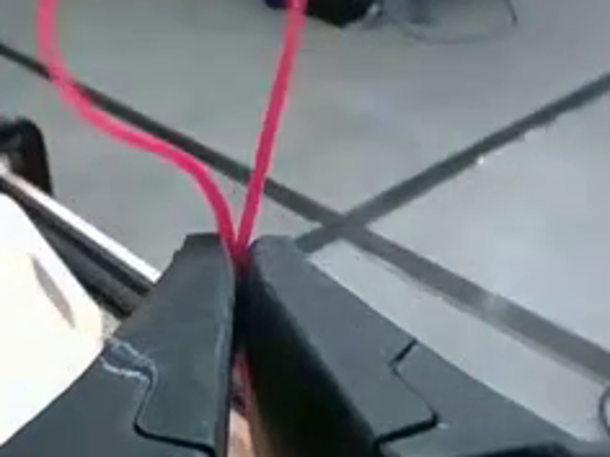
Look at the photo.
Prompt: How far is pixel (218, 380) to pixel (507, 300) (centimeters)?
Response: Approximately 185.9 cm.

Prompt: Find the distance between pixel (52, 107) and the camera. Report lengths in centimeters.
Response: 261.5 cm or so.

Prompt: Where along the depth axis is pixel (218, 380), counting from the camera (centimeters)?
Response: Estimated at 7.0 cm.

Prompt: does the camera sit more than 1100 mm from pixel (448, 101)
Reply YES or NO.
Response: YES

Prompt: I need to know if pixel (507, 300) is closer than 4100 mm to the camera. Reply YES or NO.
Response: YES

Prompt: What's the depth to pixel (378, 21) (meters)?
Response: About 3.275 m.

